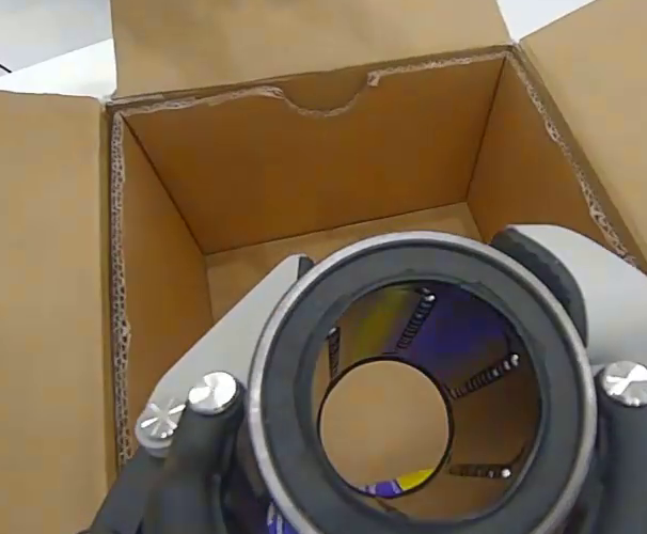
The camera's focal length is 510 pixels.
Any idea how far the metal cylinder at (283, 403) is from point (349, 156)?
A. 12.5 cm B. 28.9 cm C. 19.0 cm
B
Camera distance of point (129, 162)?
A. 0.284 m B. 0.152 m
A
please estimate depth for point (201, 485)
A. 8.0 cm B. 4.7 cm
A
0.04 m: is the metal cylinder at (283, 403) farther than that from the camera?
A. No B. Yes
B
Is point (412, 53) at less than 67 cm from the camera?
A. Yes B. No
A
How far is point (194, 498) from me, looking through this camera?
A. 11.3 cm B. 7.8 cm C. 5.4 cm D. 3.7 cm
B
